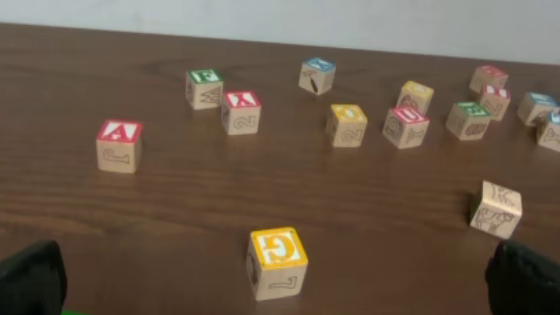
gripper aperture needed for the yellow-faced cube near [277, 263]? 38 millimeters
